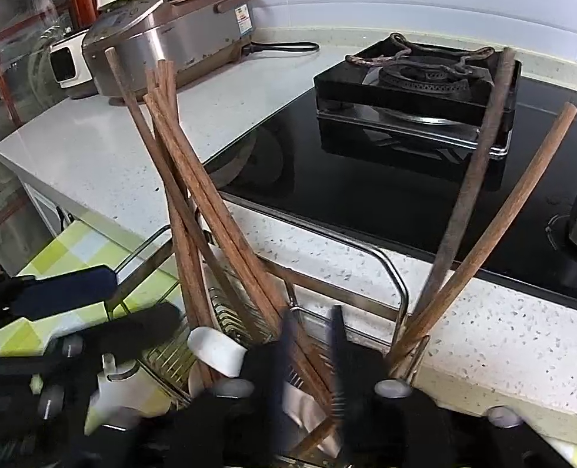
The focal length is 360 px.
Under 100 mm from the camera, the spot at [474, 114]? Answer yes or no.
No.
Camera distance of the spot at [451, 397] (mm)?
Estimated at 178 mm.
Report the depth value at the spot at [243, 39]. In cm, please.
Approximately 63.7 cm.
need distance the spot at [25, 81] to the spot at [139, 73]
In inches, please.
The distance is about 36.0 in.
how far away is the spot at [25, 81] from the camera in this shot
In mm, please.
993 mm or so.
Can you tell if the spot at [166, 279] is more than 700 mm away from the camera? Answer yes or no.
No.
